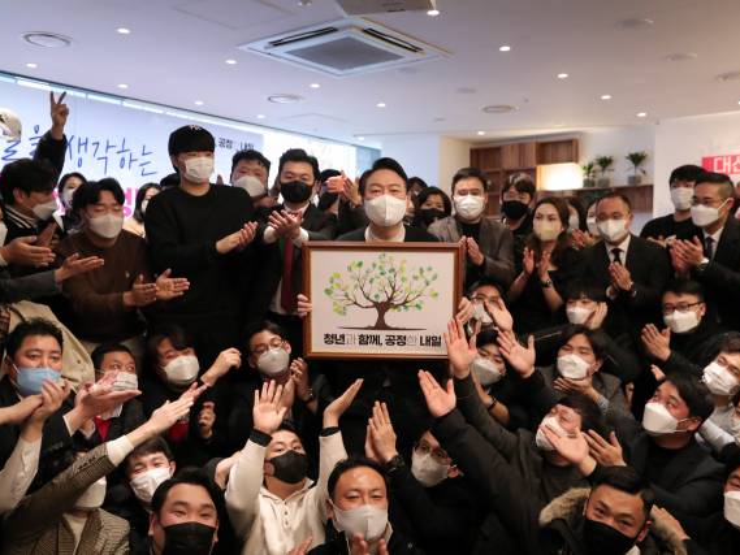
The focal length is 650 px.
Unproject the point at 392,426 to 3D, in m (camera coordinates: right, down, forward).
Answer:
(0.09, 0.61, 2.66)

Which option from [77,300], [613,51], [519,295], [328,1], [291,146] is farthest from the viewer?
[291,146]

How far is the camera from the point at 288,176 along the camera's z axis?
3578mm

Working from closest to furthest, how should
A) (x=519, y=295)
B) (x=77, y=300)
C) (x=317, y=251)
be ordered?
1. (x=317, y=251)
2. (x=77, y=300)
3. (x=519, y=295)

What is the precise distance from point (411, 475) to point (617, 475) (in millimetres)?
776

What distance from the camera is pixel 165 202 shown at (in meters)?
3.24

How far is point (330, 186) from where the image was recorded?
146 inches

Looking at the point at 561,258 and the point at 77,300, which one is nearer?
the point at 77,300

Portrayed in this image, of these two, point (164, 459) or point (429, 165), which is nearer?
point (164, 459)

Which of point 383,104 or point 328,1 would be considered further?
point 383,104

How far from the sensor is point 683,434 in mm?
2730

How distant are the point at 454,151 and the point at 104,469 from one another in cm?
1126

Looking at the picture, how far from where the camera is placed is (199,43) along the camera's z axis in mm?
6655

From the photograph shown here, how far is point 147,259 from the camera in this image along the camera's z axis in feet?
11.2

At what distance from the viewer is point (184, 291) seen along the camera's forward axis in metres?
3.19

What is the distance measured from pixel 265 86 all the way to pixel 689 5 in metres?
5.07

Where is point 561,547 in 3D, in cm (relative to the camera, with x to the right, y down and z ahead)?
(64, 91, 217)

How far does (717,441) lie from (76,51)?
22.7 ft

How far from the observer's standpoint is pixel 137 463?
2.61m

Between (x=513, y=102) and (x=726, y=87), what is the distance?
8.87ft

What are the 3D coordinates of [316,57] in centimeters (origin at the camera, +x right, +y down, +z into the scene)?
(-57, -235, 698)

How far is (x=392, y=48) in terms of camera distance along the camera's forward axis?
661 cm

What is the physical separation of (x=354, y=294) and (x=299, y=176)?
128cm
